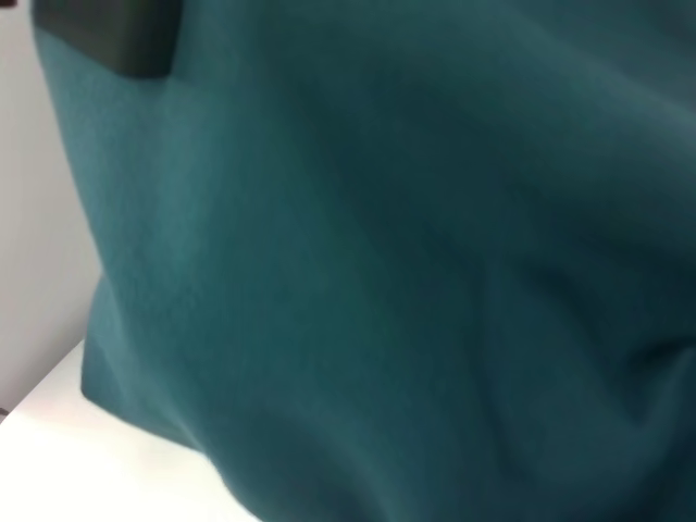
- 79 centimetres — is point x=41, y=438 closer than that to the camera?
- yes
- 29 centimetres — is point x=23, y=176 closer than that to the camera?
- no
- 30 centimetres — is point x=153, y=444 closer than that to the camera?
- no
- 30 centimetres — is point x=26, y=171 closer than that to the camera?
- no
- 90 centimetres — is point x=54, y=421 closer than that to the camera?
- yes
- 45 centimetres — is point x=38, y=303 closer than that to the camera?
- no
